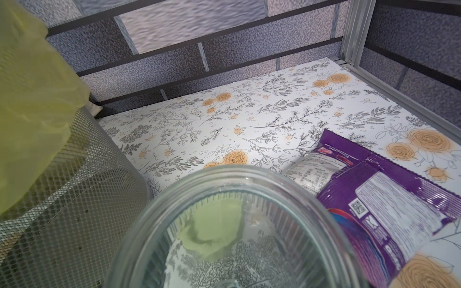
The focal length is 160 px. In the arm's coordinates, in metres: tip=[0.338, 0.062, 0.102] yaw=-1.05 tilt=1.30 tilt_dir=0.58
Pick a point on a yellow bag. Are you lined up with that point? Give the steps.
Yellow bag: at (44, 92)
Spot straight below the gripper: (255, 275)
Error right in the image ≈ -0.120 m
Error up in the image ≈ 0.071 m
Image right, in the arm's axes = (cos(yaw), sin(yaw)) = (cos(-1.05), sin(-1.05)) = (0.498, -0.867)
Image up, in the arm's axes = (-sin(yaw), cos(yaw)) = (0.867, 0.498)
Move = error right × image right + error up × image up = -0.120 × (0.498, -0.867) + 0.071 × (0.867, 0.498) = (0.002, 0.139) m
Goal = tip + move = (0.338, 0.062) + (0.002, 0.139) = (0.340, 0.201) m
Distance to move = √(0.002² + 0.139²) = 0.139 m
Lined up (within 0.02 m)? 0.139 ≥ 0.02, so no
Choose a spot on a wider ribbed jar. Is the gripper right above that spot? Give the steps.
Wider ribbed jar: at (288, 248)
Spot straight below the gripper: (255, 275)
Error right in the image ≈ 0.031 m
Error up in the image ≈ -0.005 m (measured in the arm's xy plane; from this camera angle, the point appears above the landing spot)
Image right, in the arm's axes = (cos(yaw), sin(yaw)) = (cos(-1.05), sin(-1.05)) = (0.498, -0.867)
Image up, in the arm's axes = (-sin(yaw), cos(yaw)) = (0.867, 0.498)
Move = error right × image right + error up × image up = 0.031 × (0.498, -0.867) + (-0.005) × (0.867, 0.498) = (0.011, -0.029) m
Goal = tip + move = (0.338, 0.062) + (0.011, -0.029) = (0.349, 0.033) m
Distance to move = √(0.011² + (-0.029)²) = 0.031 m
Lined up (within 0.02 m)? 0.031 ≥ 0.02, so no
